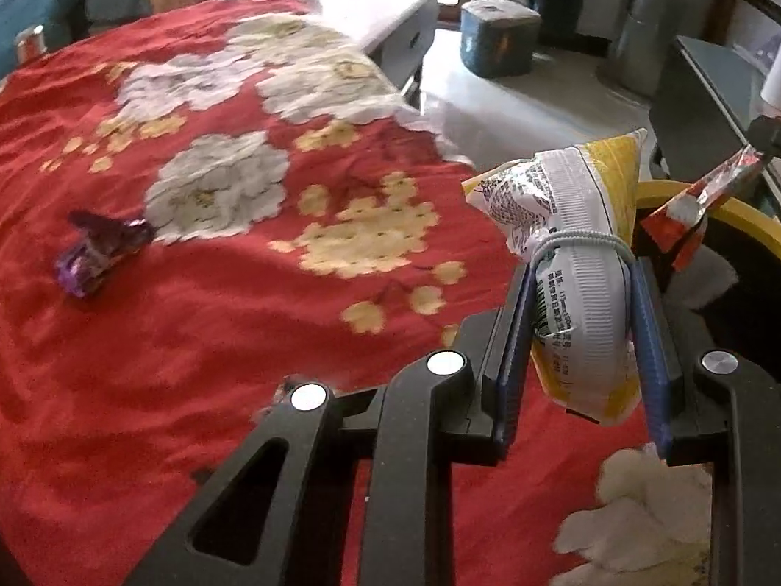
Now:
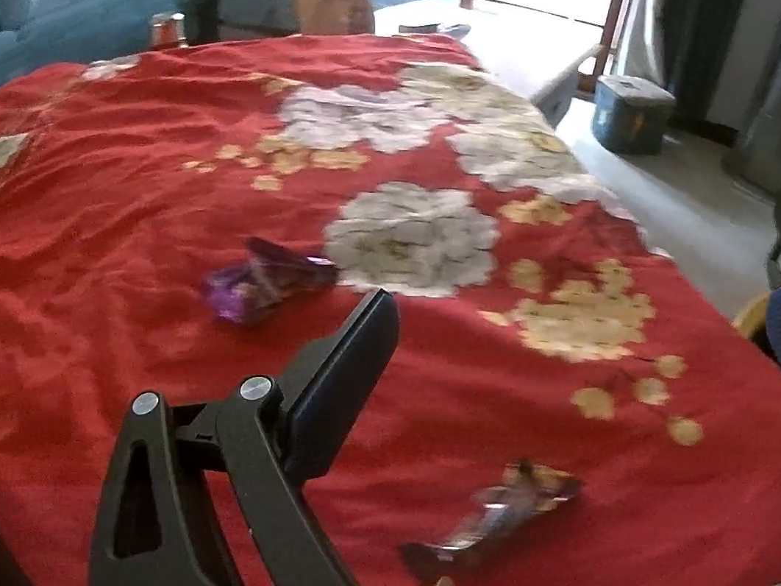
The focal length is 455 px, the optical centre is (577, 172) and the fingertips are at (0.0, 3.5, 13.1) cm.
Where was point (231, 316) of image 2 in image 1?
[73, 292]
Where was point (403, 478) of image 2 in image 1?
[203, 411]
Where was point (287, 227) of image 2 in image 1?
[117, 200]
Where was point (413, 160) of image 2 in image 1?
[224, 112]
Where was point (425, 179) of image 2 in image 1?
[231, 126]
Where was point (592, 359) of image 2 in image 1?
[366, 273]
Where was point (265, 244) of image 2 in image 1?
[84, 214]
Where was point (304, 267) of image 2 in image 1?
[122, 231]
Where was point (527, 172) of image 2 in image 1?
[326, 101]
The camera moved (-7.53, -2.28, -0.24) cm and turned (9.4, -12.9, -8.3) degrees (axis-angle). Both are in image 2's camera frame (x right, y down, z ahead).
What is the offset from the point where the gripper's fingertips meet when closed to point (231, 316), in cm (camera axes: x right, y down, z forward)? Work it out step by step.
In image 1: (73, 292)
Lens distortion: too large to triangulate
Depth ~ 17.3 cm
Right of the camera ~ -17.7 cm
Down from the camera ~ 7.4 cm
Offset = (right, down, depth) - fingertips = (-17.7, 7.4, 17.3) - (0.0, 3.5, 13.1) = (-17.7, 3.9, 4.2) cm
Between the fingers? no
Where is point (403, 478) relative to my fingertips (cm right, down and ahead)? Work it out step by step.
In image 1: (203, 411)
Lens distortion: too large to triangulate
Depth ~ 14.3 cm
Right of the camera ~ -7.0 cm
Down from the camera ~ 12.4 cm
Offset = (right, down, depth) - fingertips = (-7.0, 12.4, 14.3) - (0.0, 3.5, 13.1) = (-7.0, 8.9, 1.2) cm
Between the fingers? no
